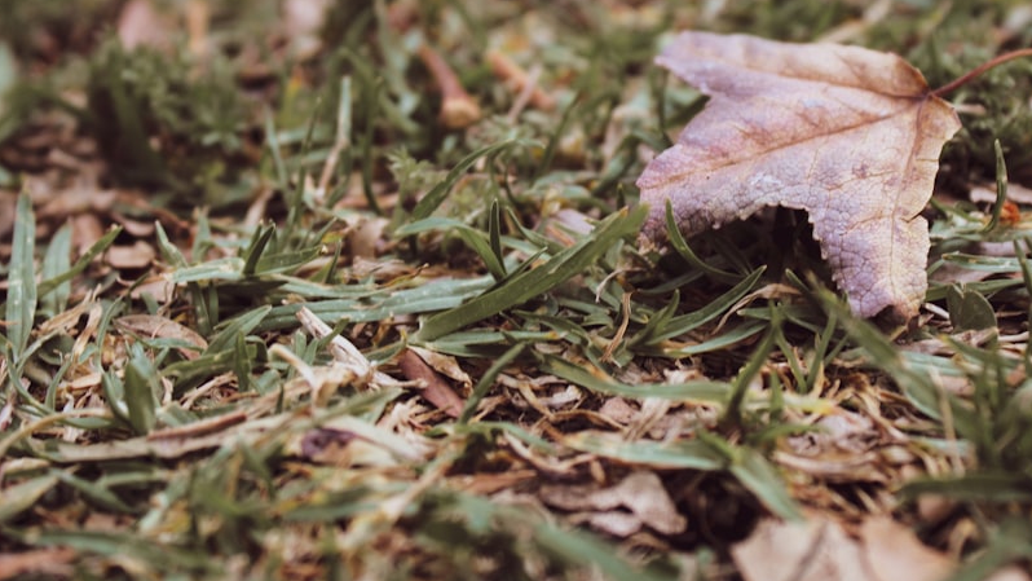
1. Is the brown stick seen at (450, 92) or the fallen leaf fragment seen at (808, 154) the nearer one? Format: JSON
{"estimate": "fallen leaf fragment"}
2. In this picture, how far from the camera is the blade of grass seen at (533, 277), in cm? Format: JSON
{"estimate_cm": 28}
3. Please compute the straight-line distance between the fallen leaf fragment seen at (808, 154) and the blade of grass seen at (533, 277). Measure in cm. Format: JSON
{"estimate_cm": 6}
